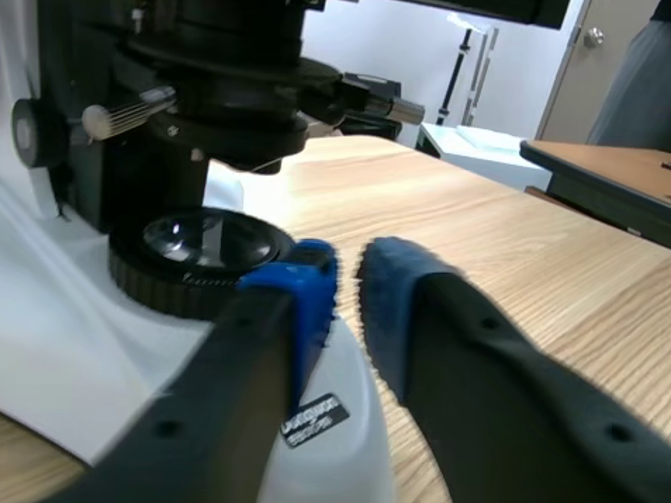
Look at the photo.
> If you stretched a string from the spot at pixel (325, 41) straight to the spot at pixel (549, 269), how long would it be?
87 in
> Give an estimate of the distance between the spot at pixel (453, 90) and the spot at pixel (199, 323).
118 in
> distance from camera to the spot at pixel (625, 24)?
109 in
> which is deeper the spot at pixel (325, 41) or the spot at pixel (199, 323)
the spot at pixel (325, 41)
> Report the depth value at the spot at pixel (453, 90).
117 in
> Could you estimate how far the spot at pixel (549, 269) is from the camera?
18 in
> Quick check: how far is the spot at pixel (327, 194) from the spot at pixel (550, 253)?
8 in
